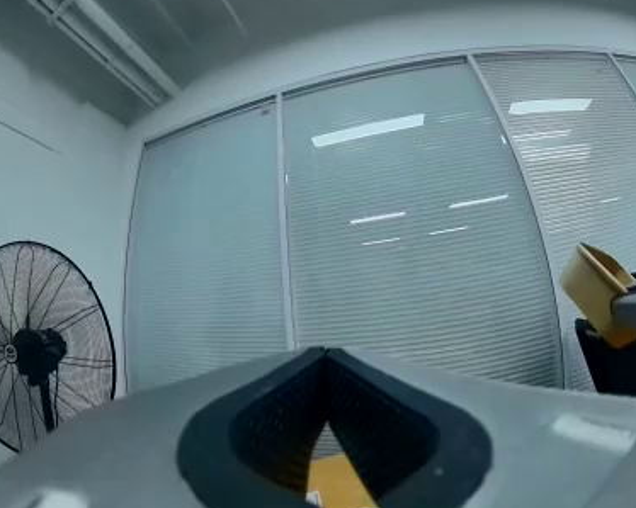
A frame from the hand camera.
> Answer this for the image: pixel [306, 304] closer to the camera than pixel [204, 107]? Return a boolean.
true
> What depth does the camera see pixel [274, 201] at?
113 centimetres
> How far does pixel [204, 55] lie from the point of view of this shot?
147 centimetres
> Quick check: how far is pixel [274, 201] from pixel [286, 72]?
80 centimetres
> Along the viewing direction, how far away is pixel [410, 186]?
99 centimetres
